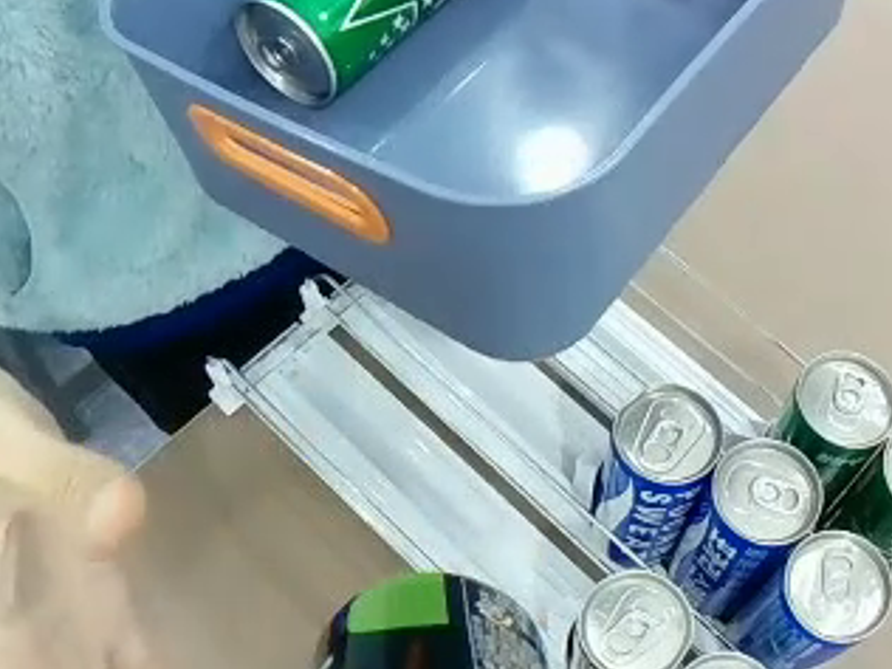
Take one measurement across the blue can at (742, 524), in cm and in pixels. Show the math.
True span ≈ 4.4 cm
Endpoints: (710, 495), (781, 560)
Apparent span = √((781 - 710)² + (560 - 495)²) = 96 px
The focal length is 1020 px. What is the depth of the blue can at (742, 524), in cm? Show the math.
Distance from the camera = focal length · true span / apparent span = 1020 · 4.4 / 96 = 46.8 cm
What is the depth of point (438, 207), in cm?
27.4
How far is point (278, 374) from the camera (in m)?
0.63
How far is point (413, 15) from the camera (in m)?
0.37
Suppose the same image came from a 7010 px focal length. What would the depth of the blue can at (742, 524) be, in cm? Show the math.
Distance from the camera = focal length · true span / apparent span = 7010 · 4.4 / 96 = 321.3 cm
